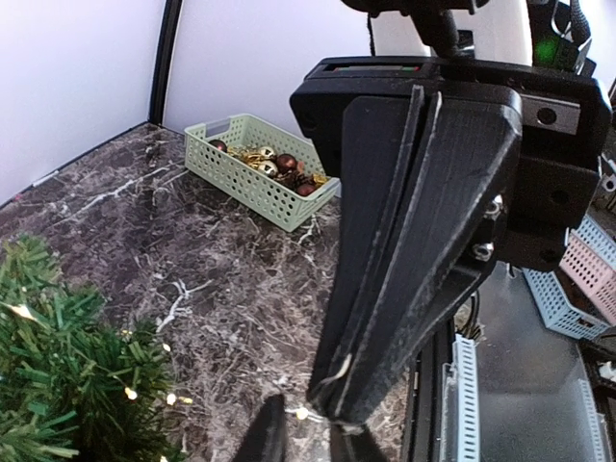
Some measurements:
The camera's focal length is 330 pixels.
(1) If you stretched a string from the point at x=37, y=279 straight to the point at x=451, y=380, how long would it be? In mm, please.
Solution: Looks like 505 millimetres.
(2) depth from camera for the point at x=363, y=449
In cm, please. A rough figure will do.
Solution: 6 centimetres.
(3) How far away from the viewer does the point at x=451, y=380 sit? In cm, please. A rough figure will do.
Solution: Somewhere near 42 centimetres.
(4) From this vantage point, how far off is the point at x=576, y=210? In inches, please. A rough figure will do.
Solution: Roughly 3 inches from the viewpoint.
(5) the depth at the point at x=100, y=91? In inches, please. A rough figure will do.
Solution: I'd say 23 inches.
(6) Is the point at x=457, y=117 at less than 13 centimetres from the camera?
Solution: Yes.
